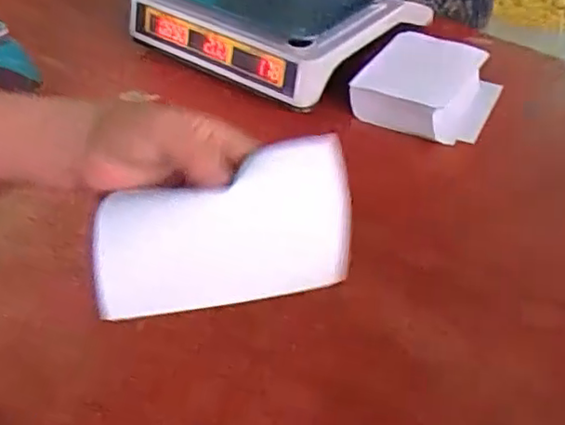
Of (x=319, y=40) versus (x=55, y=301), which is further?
(x=319, y=40)

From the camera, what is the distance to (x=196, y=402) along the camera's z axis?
19.48 inches

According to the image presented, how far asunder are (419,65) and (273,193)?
0.46m

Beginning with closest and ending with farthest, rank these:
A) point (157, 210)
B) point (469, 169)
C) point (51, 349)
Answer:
1. point (157, 210)
2. point (51, 349)
3. point (469, 169)

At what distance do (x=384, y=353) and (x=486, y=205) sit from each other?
9.30 inches

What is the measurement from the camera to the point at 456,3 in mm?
1058

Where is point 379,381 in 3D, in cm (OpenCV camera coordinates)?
(7.8, 13.4, 50.3)

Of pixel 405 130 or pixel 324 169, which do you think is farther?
pixel 405 130

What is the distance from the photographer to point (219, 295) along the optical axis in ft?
1.33

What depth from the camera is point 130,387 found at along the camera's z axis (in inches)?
19.94

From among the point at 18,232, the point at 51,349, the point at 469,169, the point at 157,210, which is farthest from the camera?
the point at 469,169

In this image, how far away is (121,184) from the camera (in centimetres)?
41.9

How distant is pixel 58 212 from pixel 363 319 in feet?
1.04

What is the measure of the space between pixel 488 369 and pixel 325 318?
141mm

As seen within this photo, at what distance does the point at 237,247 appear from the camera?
39.5 cm

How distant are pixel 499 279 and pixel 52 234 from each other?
0.42 metres

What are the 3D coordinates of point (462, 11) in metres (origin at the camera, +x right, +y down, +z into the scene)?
(0.312, -0.348, 1.063)

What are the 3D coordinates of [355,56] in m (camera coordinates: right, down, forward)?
(0.091, -0.194, 0.775)

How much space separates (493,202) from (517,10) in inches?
87.69

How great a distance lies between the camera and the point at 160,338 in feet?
1.74

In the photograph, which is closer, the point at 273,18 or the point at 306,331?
the point at 306,331

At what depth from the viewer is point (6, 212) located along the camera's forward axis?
0.65m

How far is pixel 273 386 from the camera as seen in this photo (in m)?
0.50
